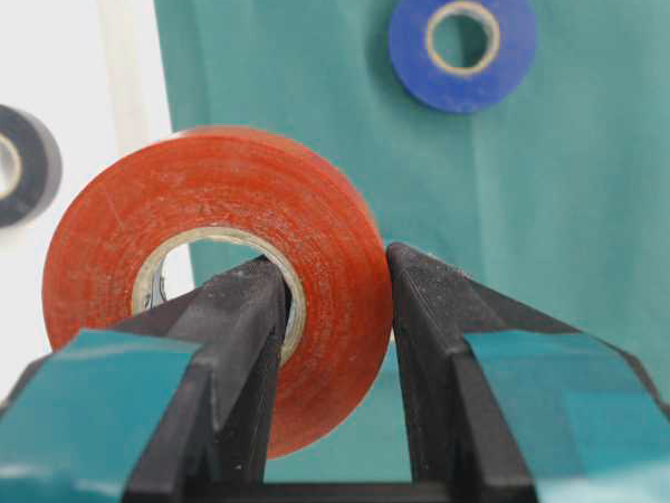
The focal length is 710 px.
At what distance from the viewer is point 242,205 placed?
141 mm

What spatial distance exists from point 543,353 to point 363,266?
0.059 metres

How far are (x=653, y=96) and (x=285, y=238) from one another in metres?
0.314

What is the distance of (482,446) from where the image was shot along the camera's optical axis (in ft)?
0.239

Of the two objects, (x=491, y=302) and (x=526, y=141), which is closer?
(x=491, y=302)

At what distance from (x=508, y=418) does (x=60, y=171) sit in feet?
1.165

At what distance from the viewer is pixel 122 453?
0.232ft

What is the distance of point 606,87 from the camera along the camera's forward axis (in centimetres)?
38.7

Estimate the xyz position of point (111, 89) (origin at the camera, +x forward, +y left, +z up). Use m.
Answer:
(0.391, 0.124, 0.089)

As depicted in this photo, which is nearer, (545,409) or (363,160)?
(545,409)

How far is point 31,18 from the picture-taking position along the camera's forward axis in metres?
0.388

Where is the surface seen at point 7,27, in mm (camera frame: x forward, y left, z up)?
(389, 182, 124)

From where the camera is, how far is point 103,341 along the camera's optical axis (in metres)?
0.092

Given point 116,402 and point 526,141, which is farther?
point 526,141

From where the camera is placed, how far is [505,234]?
1.298ft

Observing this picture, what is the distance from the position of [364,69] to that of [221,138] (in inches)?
10.50

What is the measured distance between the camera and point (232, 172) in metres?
0.139

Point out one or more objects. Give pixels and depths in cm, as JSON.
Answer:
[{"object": "red tape roll", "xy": [206, 201], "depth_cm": 14.1}]
